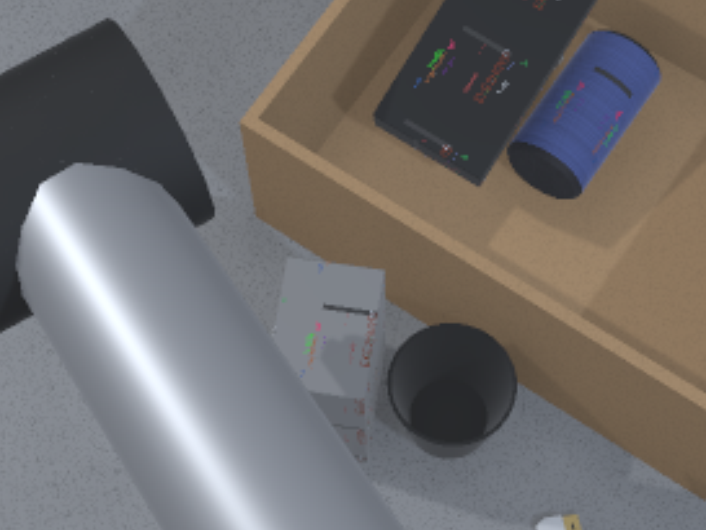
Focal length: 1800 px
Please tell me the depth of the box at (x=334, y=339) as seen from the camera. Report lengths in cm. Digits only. 120
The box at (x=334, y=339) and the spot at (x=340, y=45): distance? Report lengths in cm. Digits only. 24
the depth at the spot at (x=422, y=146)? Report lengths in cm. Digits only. 132
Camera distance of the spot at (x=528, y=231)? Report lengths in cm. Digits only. 140
